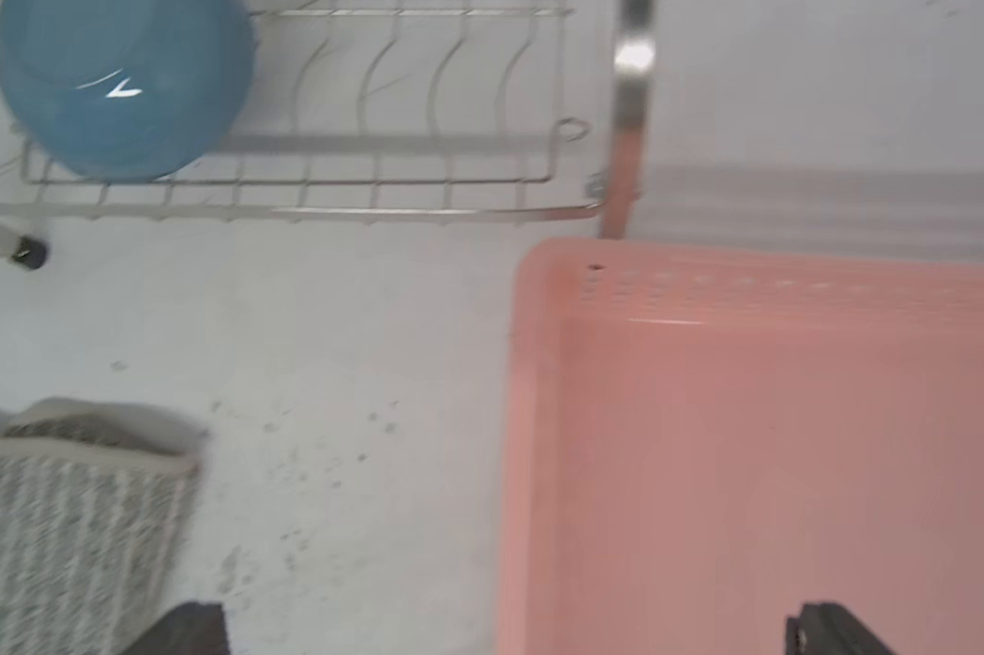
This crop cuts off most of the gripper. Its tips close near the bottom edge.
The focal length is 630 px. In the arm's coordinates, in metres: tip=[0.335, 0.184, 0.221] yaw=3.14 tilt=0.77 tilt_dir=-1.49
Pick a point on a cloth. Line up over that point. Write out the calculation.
Cloth: at (43, 571)
Spot straight below the gripper: (555, 538)
Error right in the picture ≈ -0.244 m
Error up in the picture ≈ -0.018 m
Picture right, in the arm's axes = (cos(yaw), sin(yaw)) = (cos(3.14), sin(3.14)) = (-1.000, 0.002)
Picture up, in the arm's axes = (-sin(yaw), cos(yaw)) = (-0.002, -1.000)
Move = error right × picture right + error up × picture up = -0.244 × (-1.000, 0.002) + (-0.018) × (-0.002, -1.000) = (0.244, 0.018) m
Target = tip + move = (0.335, 0.184) + (0.244, 0.018) = (0.579, 0.202) m
Length of the move = √(0.244² + 0.018²) = 0.245 m
Already lined up (within 0.02 m)? 0.245 ≥ 0.02, so no
